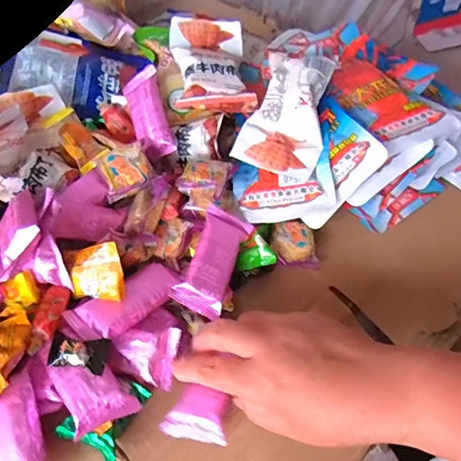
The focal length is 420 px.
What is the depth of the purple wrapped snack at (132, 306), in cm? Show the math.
Edges: (67, 336), (177, 274)
Real size ≈ 10.0 cm
Apparent size = √((177 - 67)² + (336 - 274)²) = 126 px
Depth = focal length × real size / apparent size = 420 × 10.0 / 126 = 33.3 cm
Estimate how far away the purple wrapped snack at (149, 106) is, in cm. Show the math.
Edges: (137, 73), (160, 159)
Real size ≈ 8.8 cm
Apparent size = √((160 - 137)² + (159 - 73)²) = 89 px
Depth = focal length × real size / apparent size = 420 × 8.8 / 89 = 41.5 cm
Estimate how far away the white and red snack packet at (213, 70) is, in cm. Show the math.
Edges: (213, 20), (213, 111)
Real size ≈ 9.3 cm
Apparent size = 111 - 20 = 91 px
Depth = focal length × real size / apparent size = 420 × 9.3 / 91 = 42.9 cm
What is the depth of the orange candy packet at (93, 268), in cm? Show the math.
Edges: (107, 242), (107, 300)
Real size ≈ 4.5 cm
Apparent size = 300 - 242 = 58 px
Depth = focal length × real size / apparent size = 420 × 4.5 / 58 = 32.6 cm
